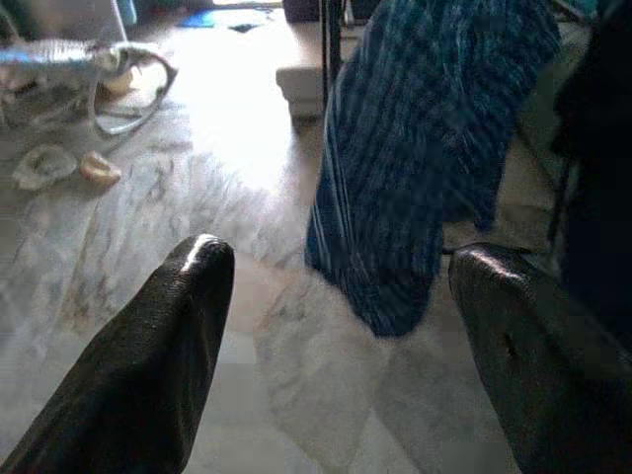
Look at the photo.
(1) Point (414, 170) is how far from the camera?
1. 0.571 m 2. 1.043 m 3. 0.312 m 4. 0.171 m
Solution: 3. 0.312 m
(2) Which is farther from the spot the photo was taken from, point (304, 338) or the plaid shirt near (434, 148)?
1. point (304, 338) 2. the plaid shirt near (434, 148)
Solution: 1. point (304, 338)
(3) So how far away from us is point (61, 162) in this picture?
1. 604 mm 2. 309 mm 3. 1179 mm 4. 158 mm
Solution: 3. 1179 mm
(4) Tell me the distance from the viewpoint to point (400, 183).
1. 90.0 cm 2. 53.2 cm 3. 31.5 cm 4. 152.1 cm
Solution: 3. 31.5 cm
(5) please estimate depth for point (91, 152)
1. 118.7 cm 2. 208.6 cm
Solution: 1. 118.7 cm
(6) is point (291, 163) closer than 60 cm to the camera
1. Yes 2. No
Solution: 2. No
